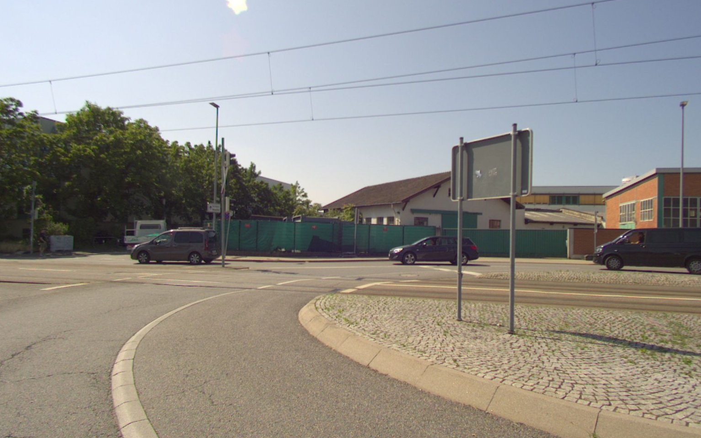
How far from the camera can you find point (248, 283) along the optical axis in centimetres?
1441

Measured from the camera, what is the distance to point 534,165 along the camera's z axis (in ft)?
19.2

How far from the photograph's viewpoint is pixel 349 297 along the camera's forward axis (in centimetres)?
1167

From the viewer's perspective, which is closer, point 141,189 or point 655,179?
point 655,179

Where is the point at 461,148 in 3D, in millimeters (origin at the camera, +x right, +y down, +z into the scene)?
(1719, -1054, 7144)

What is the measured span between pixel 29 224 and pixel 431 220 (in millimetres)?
32401

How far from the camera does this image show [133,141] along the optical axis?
1423 inches

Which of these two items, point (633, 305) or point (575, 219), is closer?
point (633, 305)

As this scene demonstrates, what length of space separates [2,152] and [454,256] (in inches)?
1238

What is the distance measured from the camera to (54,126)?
38.4m

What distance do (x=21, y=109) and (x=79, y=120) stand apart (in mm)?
4043

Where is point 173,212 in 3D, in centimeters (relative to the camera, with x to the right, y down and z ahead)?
(-1776, -63, 4539)

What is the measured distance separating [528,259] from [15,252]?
34148 mm

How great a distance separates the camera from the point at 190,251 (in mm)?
22439

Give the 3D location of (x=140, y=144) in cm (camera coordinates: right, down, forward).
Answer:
(-1808, -620, 3884)

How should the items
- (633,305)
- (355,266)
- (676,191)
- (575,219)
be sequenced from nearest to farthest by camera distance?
(633,305)
(355,266)
(676,191)
(575,219)

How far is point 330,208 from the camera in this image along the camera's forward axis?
188 feet

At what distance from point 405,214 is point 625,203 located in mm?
17325

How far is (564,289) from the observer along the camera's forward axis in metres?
14.5

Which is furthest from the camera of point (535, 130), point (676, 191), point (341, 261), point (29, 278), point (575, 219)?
point (575, 219)

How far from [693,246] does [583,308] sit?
12605 millimetres

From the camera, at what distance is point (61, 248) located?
1265 inches

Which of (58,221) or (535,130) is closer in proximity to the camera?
(535,130)
